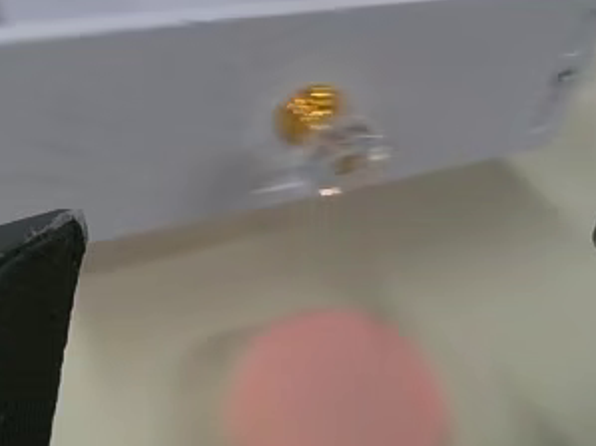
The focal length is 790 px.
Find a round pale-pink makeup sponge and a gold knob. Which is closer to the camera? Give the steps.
Round pale-pink makeup sponge: pixel (335, 415), depth ≈ 20.9 cm
Gold knob: pixel (317, 106), depth ≈ 16.5 cm
Compare the depths: 16.5 < 20.9
Answer: gold knob
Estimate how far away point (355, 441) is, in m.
0.203
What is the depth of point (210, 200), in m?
0.173
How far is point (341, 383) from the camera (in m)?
0.217
